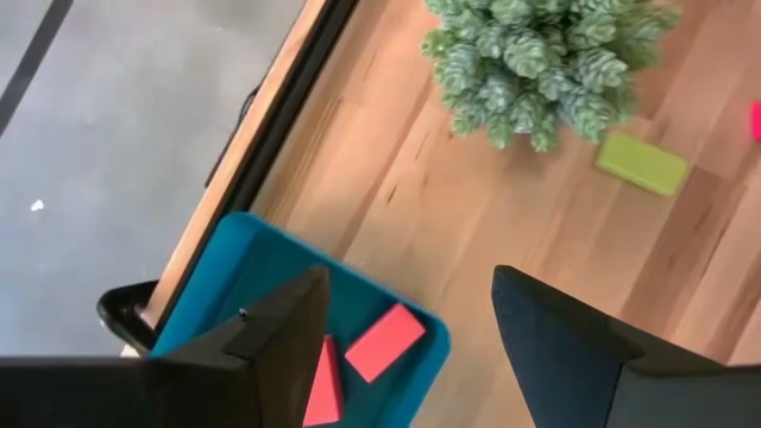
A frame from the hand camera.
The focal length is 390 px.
Suppose the cube at (633, 159) gets nudged to the left in the picture; would it end up more centred?
1. yes
2. no

1

If this photo were flipped horizontally, which side of the cube at (633, 159) would the red block at (397, 331) appear on, left or right?
1. left
2. right

2

Reading the photo as a north-up map, which of the red block at (397, 331) or the cube at (633, 159) would you reach first when walking in from its southern edge?
1. the cube
2. the red block

2

